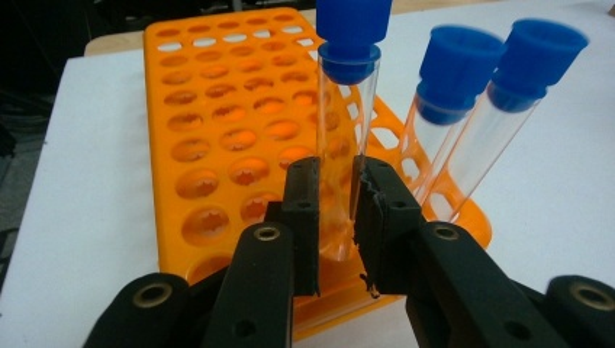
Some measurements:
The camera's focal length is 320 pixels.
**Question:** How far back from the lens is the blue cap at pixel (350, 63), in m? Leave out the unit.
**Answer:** 0.063

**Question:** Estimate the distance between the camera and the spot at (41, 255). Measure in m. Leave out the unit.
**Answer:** 0.164

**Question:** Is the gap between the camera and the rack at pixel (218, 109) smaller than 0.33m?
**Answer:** yes

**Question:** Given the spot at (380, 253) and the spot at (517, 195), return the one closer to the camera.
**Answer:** spot at (380, 253)

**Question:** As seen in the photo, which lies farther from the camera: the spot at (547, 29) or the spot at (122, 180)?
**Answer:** spot at (122, 180)

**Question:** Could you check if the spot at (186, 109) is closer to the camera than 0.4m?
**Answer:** yes

